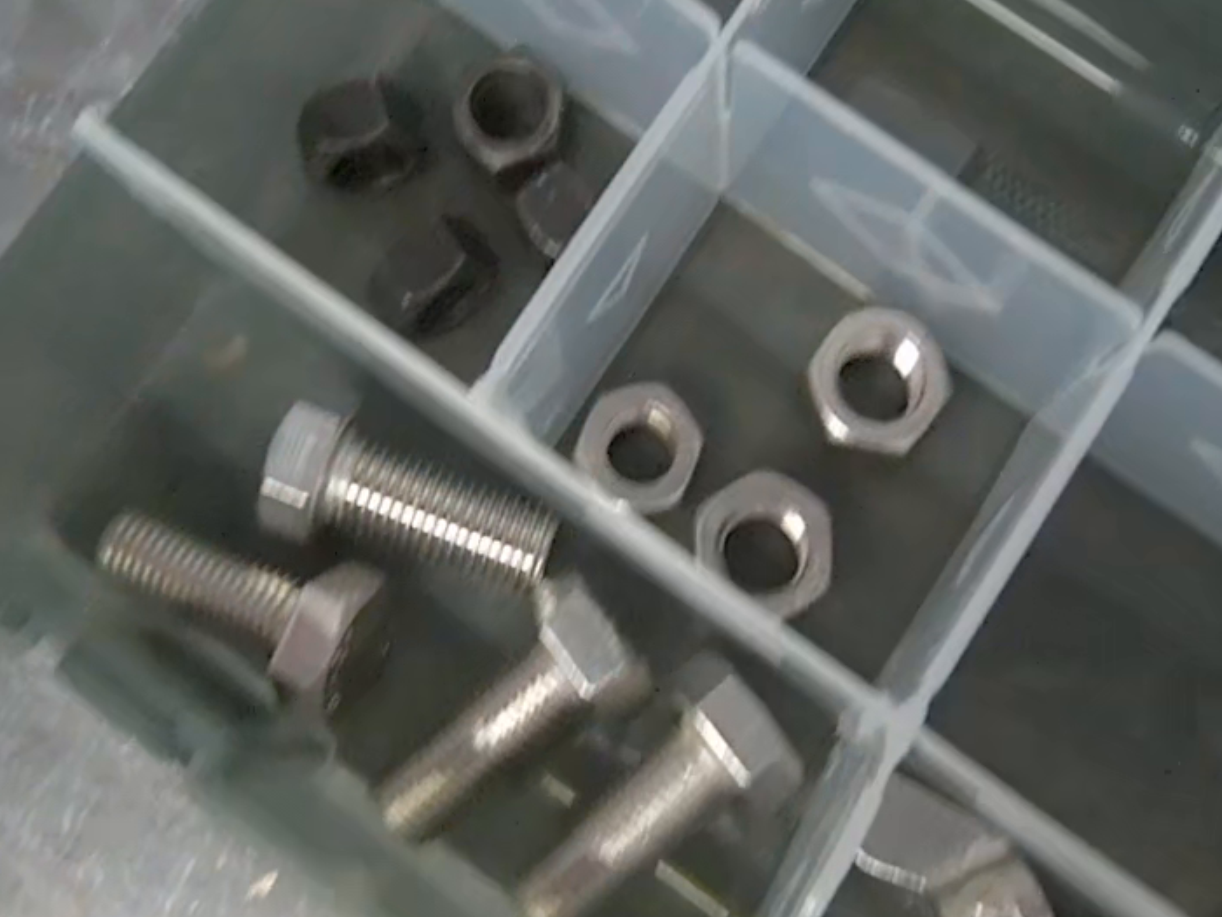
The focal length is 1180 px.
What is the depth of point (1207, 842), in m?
0.206
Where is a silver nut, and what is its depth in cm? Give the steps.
Location: (760, 526)
Endpoints: (711, 497), (831, 578)
Apparent size = sqrt((831 - 711)^2 + (578 - 497)^2) = 145 px
True size ≈ 2.5 cm
Distance from the camera = focal length * true size / apparent size = 1180 * 2.5 / 145 = 20.3 cm
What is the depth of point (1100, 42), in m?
0.222
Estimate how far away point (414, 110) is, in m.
0.219
